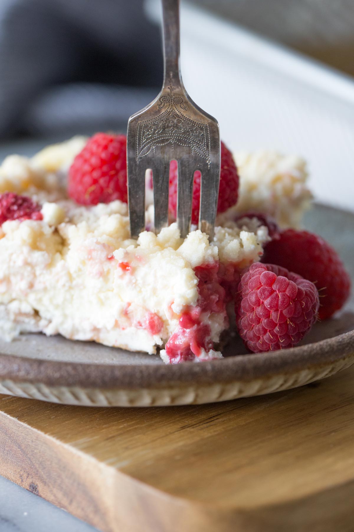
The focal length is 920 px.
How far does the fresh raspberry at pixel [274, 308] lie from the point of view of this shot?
23.4 centimeters.
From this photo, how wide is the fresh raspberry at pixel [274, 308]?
2.0 centimeters.
